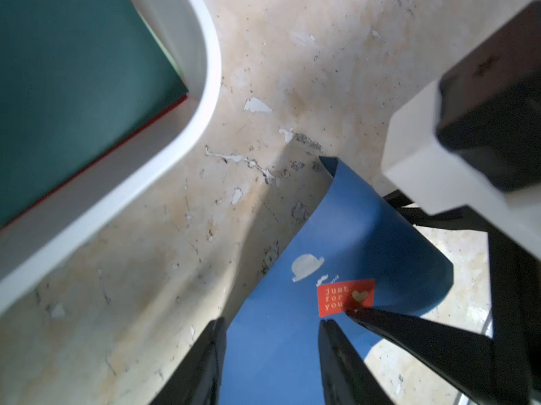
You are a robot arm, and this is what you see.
[request] how much further does the gripper need to advance to be level with the little square red sticker @ 352,294
1) 1.2 inches
2) 1.8 inches
[reply] 2
[request] The little square red sticker @ 352,294, left of the hand or right of it?
1) right
2) left
[reply] 1
